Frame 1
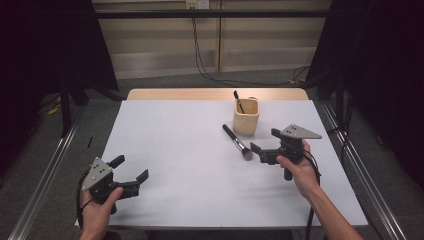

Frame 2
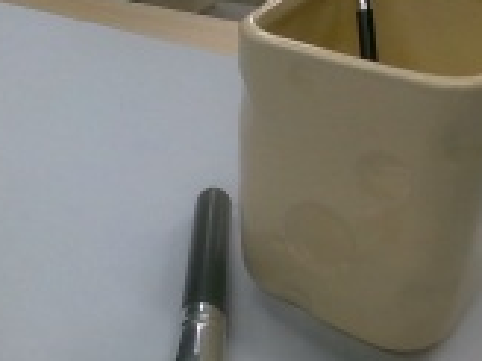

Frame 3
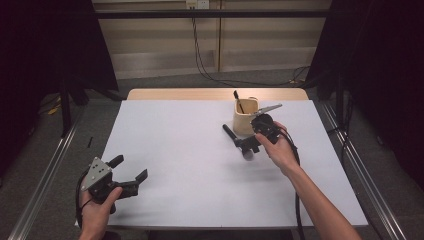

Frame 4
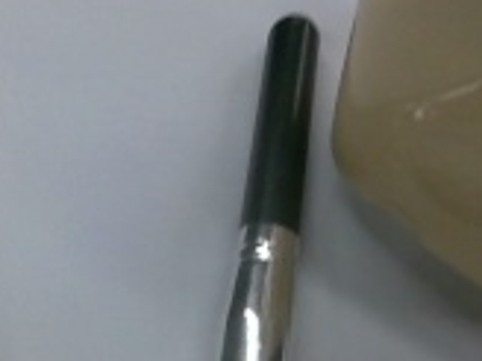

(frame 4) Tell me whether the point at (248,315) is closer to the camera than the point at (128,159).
Yes.
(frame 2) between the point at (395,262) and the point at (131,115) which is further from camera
The point at (131,115).
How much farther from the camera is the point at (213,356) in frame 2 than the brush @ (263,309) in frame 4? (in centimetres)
5.1 centimetres.
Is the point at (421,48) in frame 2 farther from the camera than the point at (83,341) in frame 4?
Yes.
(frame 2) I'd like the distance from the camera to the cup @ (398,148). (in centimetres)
18.1 centimetres.
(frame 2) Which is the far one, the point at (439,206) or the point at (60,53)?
The point at (60,53).
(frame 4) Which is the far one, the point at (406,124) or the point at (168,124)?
The point at (168,124).
